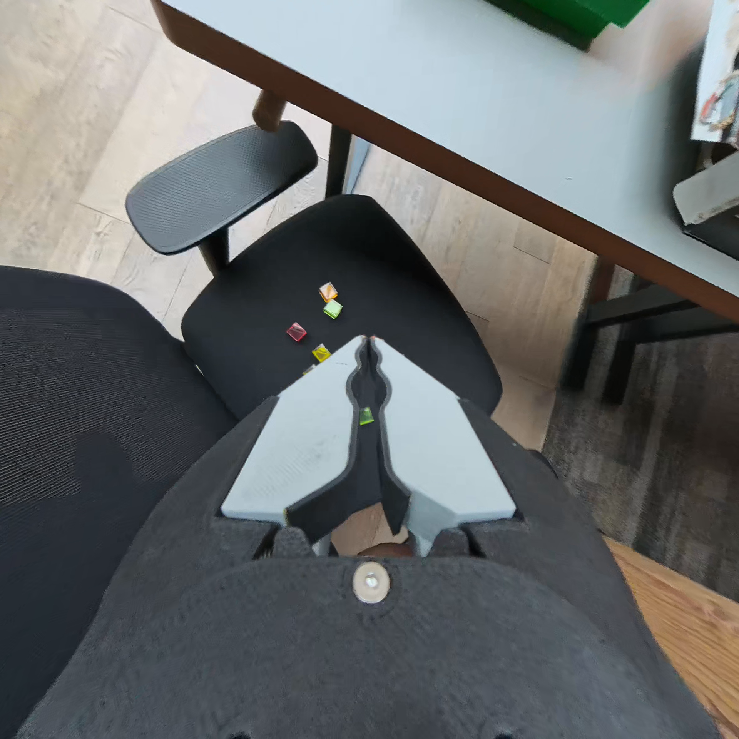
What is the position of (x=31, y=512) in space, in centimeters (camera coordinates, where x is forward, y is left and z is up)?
(17.9, 19.5, -8.2)

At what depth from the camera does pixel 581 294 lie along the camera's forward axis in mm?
1196

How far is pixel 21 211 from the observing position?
2.848 feet

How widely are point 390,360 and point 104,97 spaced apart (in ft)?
4.573

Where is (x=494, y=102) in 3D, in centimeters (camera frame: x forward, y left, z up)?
(27.9, -11.2, 24.0)

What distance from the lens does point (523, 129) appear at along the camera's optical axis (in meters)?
0.283

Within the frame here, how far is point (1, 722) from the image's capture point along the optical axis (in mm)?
134

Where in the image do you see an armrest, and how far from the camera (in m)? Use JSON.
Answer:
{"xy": [219, 188], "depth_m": 0.380}

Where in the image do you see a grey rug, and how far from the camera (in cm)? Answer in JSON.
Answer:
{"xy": [639, 460], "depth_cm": 121.7}

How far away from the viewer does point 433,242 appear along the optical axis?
3.590ft

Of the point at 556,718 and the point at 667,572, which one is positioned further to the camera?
the point at 667,572

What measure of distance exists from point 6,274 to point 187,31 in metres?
0.239

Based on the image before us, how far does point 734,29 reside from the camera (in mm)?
249

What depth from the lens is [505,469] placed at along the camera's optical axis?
0.074 meters

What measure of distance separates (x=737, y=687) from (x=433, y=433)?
2.649 ft

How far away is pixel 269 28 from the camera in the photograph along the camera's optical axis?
0.243 m

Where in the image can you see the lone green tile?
(366,416)

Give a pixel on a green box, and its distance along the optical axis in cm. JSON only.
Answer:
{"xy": [580, 16], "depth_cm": 28.6}

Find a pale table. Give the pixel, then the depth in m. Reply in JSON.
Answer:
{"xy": [480, 100], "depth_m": 0.276}

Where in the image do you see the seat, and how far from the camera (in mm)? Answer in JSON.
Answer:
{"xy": [420, 288], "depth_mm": 586}

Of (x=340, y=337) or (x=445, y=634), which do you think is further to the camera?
(x=340, y=337)

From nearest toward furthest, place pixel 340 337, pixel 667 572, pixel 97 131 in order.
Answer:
pixel 340 337, pixel 667 572, pixel 97 131

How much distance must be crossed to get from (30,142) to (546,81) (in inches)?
52.32
